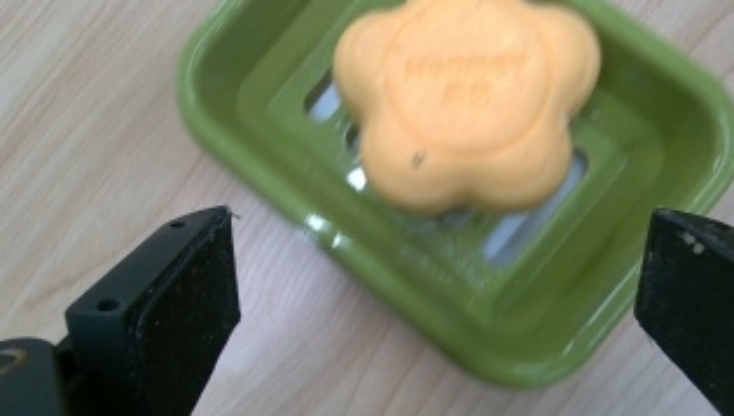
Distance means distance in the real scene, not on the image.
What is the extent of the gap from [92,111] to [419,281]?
4.98 inches

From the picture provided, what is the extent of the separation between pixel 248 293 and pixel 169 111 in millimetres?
66

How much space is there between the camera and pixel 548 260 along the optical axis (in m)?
0.140

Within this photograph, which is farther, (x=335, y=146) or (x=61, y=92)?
(x=61, y=92)

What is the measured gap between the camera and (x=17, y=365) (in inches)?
2.47

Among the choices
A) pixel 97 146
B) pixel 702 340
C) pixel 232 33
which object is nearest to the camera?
pixel 702 340

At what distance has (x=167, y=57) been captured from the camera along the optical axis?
0.571 feet

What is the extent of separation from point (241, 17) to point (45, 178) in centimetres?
9.3

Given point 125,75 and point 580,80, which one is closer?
point 580,80

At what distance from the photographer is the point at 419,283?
5.02 inches

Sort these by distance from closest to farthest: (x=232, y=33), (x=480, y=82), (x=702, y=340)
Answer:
1. (x=702, y=340)
2. (x=480, y=82)
3. (x=232, y=33)

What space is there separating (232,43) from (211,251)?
0.243 feet

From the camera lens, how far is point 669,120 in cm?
12.9

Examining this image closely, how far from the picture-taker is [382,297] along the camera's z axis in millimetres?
123

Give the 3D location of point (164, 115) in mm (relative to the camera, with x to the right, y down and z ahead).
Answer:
(-67, -30, 172)

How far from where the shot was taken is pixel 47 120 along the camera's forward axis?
177 mm

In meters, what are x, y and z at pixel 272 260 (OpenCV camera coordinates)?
(-0.030, 0.017, 0.162)

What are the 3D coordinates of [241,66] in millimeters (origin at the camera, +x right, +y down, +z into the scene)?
(-35, -40, 146)

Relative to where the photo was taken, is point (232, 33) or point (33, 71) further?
point (33, 71)

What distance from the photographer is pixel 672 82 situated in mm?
123

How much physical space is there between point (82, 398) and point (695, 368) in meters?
0.092

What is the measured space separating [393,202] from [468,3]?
0.048 metres

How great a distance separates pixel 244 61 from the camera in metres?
0.146
